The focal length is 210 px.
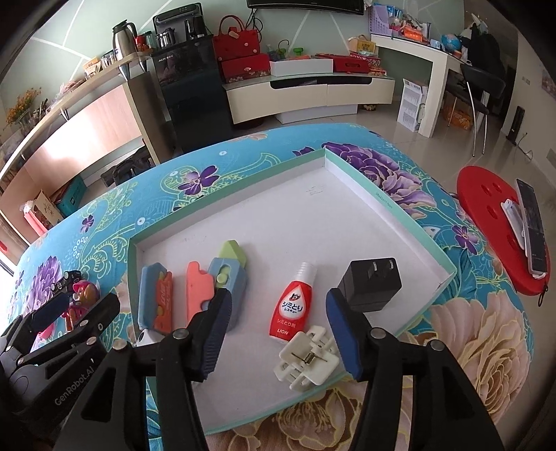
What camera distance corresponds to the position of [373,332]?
74mm

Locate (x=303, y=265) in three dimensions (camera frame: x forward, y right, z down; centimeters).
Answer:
(19.0, 2.4, 2.4)

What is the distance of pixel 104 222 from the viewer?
0.279 meters

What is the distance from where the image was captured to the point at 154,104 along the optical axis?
36.23 inches

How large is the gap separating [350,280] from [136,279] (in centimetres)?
22.1

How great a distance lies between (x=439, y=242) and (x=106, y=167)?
1927mm

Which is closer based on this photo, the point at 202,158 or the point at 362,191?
the point at 362,191

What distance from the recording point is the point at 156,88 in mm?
959

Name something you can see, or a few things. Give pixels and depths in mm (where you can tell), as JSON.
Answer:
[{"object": "orange-blue-green toy knife", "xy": [218, 277], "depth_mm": 190}, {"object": "black plug adapter", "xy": [370, 284], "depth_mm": 137}, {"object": "red round stool", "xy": [487, 194]}, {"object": "white clip", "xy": [308, 361], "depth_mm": 120}, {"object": "remote", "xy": [532, 226]}, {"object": "blue-orange case", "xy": [151, 298], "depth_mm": 165}]

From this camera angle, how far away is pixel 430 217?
0.725ft

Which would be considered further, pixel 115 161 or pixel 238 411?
pixel 115 161

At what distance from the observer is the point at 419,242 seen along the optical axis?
0.190 metres

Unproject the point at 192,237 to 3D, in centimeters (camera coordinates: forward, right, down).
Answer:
(24.4, -10.2, -0.1)

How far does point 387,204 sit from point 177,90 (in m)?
1.156

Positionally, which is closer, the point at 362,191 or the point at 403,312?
the point at 403,312

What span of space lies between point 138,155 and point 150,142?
1.151 ft

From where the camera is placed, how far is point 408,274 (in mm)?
186

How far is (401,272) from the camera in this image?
188mm
